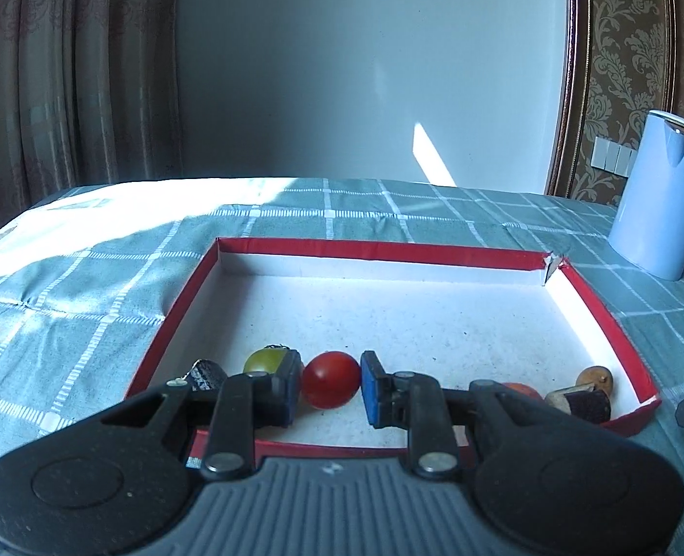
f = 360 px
Q1. If I'm looking through this camera, how far away is the green tomato at pixel [267, 360], in cm? Tell me briefly.
A1. Depth: 18.0 cm.

Q2. If I'm looking through this camera, how far away is the small brown fruit at pixel [596, 378], in cm? Tell me briefly.
A2. Depth: 18.5 cm.

Q3. If I'm looking through this camera, how far away is point [463, 192], in cm? Tell me briefly.
A3. Depth: 57.1 cm.

Q4. If I'm looking through this camera, how far away is the red tray at pixel [605, 324], in cm? Tell me briefly.
A4. Depth: 23.0 cm.

Q5. If I'm looking through this camera, how far away is point [583, 128], in cm? Tell me briefly.
A5. Depth: 77.1 cm.

Q6. If I'm looking through this camera, how far away is the red tomato at pixel [331, 386], in cm? Tell me briefly.
A6. Depth: 14.7 cm.

Q7. Which is closest to the camera between point [150, 215] and the dark stub at pixel [206, 374]? Tell me briefly.
A7. The dark stub at pixel [206, 374].

